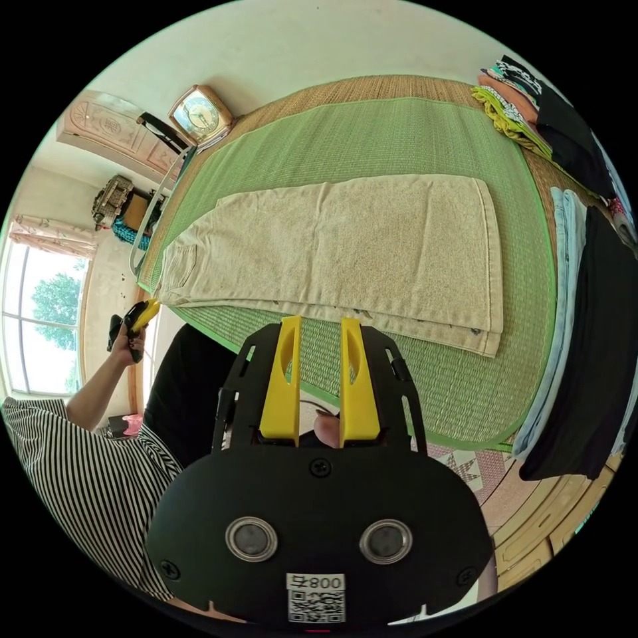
Prompt: Work out how far the spot at [472, 302] is from the camera's viewpoint. I need it in centimeters. No need to be exact.
Response: 14 centimetres.

Prompt: Work out how far the spot at [395, 183] is from the camera's viewpoint. I need it in centimeters. No need to be exact.
Response: 18 centimetres.

Prompt: Work out how far the spot at [368, 169] is from the camera's viewpoint. I need it in centimeters. No need to be exact.
Response: 20 centimetres.

Prompt: Work out how far the spot at [430, 234] is from the camera's viewpoint. I need it in centimeters. No need to be exact.
Response: 16 centimetres.

Prompt: Work out how far the spot at [432, 300] is from the camera's viewpoint. I need it in centimeters. No need to be exact.
Response: 15 centimetres.

Prompt: Work out how far the spot at [358, 284] is from the camera's viewpoint. I need it in centimeters. No need to be exact.
Response: 18 centimetres.

Prompt: Depth estimate for the spot at [260, 189], please. I need it in centimeters. No need to be exact.
Response: 28 centimetres.

